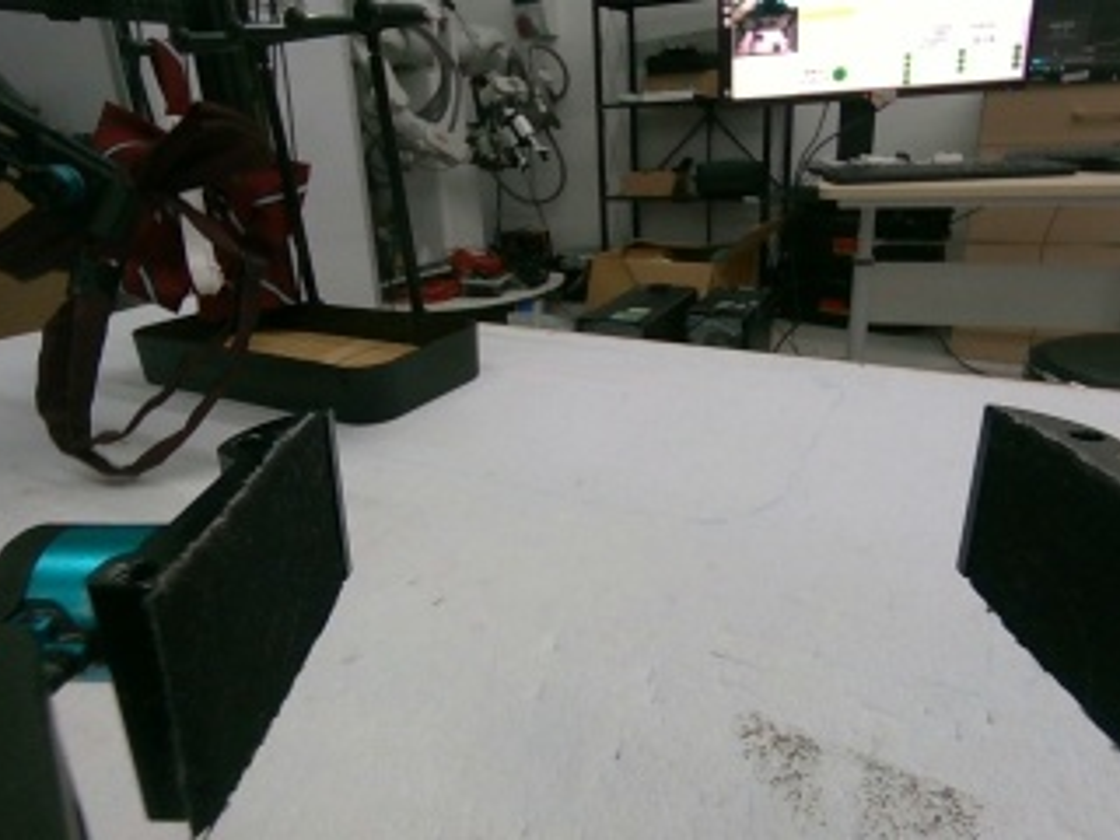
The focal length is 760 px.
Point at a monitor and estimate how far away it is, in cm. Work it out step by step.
Position in the image: (813, 47)
Edge pixels: (726, 50), (1023, 50)
Size in pixels = 1023 - 726 = 297 px
Physical size ≈ 57.2 cm
Depth = focal length * physical size / size in pixels = 760 * 57.2 / 297 = 146.4 cm
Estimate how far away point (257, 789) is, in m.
0.167
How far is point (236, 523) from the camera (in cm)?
7.1
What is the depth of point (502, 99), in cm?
297.2
